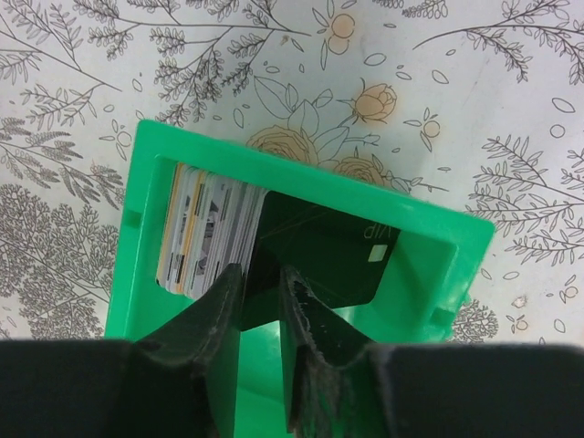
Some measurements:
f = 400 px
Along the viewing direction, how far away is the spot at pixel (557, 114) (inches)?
7
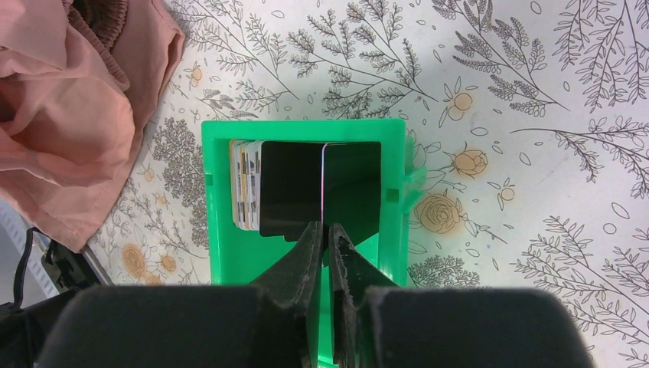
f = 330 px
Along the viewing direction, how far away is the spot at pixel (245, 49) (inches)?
10
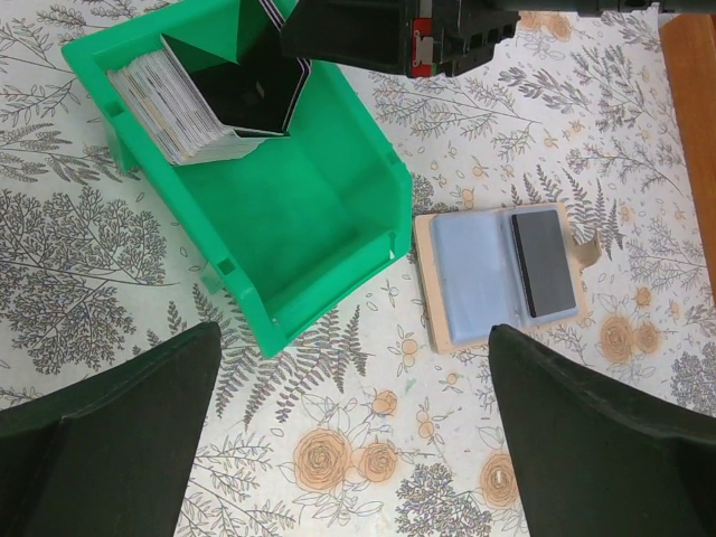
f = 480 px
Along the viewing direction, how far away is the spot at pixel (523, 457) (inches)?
5
